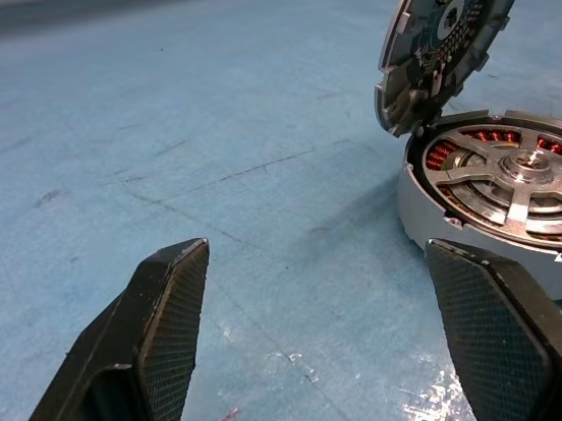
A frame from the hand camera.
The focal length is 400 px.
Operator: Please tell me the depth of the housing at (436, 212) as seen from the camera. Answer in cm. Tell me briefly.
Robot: About 14.5 cm.
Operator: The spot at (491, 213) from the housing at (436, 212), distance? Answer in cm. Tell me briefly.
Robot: roughly 2.3 cm
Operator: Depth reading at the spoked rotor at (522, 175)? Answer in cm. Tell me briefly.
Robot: It's 15.6 cm away.
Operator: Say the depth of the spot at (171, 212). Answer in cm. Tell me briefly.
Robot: Maybe 19.6 cm.
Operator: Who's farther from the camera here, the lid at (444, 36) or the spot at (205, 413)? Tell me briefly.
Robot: Farther: the lid at (444, 36)
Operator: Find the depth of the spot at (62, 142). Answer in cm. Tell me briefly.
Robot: Around 25.1 cm.
